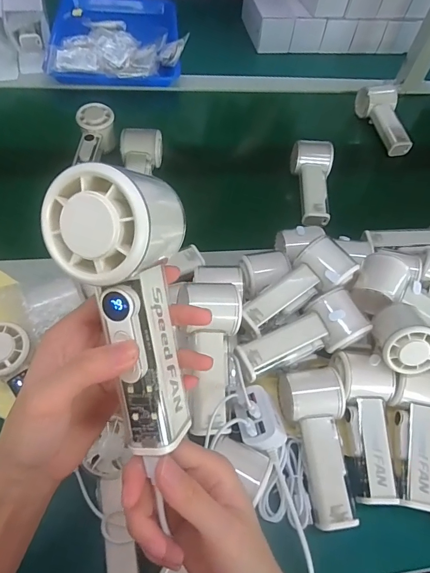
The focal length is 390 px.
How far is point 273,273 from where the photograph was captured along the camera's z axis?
0.48m

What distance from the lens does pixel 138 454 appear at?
0.705 feet

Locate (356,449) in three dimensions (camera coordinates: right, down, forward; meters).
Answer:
(0.148, 0.170, 0.411)

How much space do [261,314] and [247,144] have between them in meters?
0.88

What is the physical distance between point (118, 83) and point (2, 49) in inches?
9.08

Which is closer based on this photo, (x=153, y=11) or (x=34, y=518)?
(x=34, y=518)

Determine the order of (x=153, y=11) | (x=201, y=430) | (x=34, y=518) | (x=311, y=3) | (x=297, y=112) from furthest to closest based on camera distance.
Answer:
(x=297, y=112)
(x=153, y=11)
(x=311, y=3)
(x=201, y=430)
(x=34, y=518)

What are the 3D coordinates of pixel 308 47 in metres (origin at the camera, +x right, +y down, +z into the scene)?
(0.208, -0.532, 0.873)

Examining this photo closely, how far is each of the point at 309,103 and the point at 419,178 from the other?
399 mm

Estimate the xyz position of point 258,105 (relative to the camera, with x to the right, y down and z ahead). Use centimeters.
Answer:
(12.5, -51.6, 112.1)

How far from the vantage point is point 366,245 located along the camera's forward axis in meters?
0.53

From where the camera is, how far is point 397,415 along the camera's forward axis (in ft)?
1.42

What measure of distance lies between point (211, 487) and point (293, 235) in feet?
1.17

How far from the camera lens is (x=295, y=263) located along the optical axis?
0.48 metres

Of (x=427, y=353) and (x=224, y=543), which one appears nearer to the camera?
(x=224, y=543)

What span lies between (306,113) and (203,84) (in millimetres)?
412

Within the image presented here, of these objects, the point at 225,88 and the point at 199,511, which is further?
the point at 225,88

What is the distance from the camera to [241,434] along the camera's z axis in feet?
1.30

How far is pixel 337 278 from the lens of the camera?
17.23 inches

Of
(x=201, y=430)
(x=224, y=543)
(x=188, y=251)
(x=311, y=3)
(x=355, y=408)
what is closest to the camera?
(x=224, y=543)

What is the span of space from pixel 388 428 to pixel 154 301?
34.5 cm

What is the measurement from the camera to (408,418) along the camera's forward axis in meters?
0.42

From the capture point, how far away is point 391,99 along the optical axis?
73.7 centimetres
